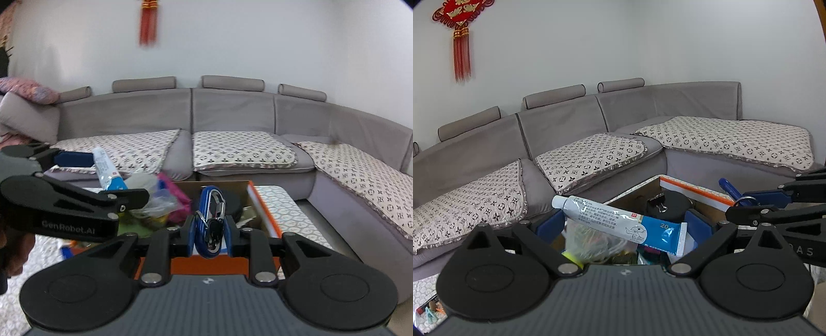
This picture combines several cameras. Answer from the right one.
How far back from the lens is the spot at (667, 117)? 1.87 m.
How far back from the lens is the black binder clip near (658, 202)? 0.28 m.
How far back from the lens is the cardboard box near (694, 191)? 0.34 m.
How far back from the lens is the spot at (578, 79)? 1.62 m.
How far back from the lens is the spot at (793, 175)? 0.66 m.
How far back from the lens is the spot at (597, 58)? 1.69 m.
